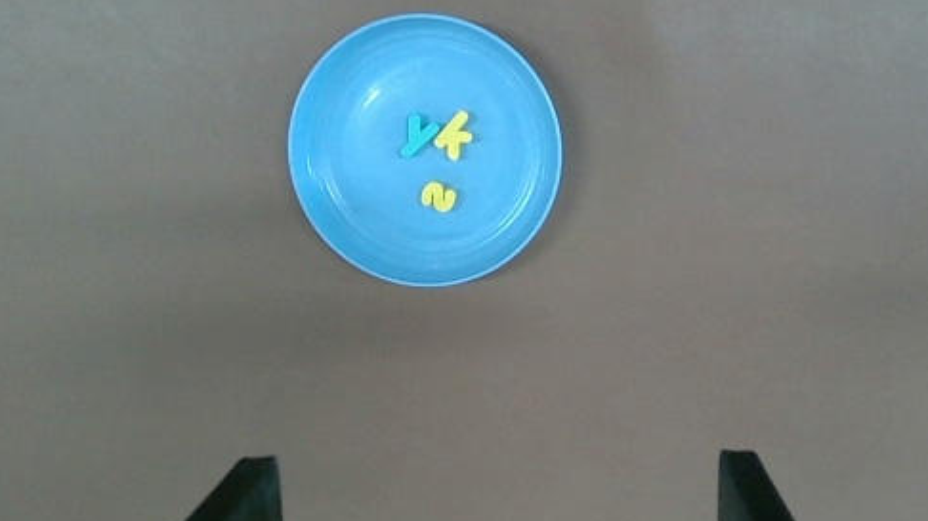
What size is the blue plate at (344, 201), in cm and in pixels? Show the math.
True span ~ 19.8 cm
Edge pixels: (287, 150), (562, 150)
Span in pixels = 562 - 287 = 275 px
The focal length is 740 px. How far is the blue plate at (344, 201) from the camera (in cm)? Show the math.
Depth = focal length * true span / span in pixels = 740 * 19.8 / 275 = 53.3 cm
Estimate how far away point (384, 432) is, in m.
0.59
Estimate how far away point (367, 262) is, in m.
0.55
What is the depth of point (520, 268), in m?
0.57
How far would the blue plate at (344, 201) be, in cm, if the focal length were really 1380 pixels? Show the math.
Depth = focal length * true span / span in pixels = 1380 * 19.8 / 275 = 99.4 cm
